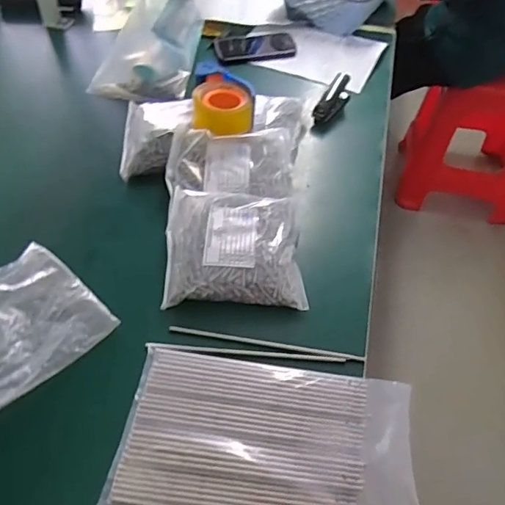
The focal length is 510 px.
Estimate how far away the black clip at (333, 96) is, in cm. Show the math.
Edges: (349, 75), (314, 125)
Real size across the view: about 11.5 cm
Apparent size = sqrt((349 - 314)^2 + (125 - 75)^2) = 61 px
Depth = focal length * real size / apparent size = 510 * 11.5 / 61 = 96.1 cm
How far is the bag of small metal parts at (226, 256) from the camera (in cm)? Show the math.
Edges: (160, 306), (309, 306)
Real size across the view: about 21.2 cm
Apparent size = 309 - 160 = 149 px
Depth = focal length * real size / apparent size = 510 * 21.2 / 149 = 72.6 cm
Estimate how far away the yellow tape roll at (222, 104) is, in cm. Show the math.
Edges: (193, 108), (253, 108)
Real size across the view: about 10.3 cm
Apparent size = 253 - 193 = 60 px
Depth = focal length * real size / apparent size = 510 * 10.3 / 60 = 87.5 cm
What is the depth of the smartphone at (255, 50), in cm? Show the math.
Edges: (214, 52), (295, 43)
Real size across the view: about 17.6 cm
Apparent size = sqrt((295 - 214)^2 + (52 - 43)^2) = 81 px
Depth = focal length * real size / apparent size = 510 * 17.6 / 81 = 110.8 cm
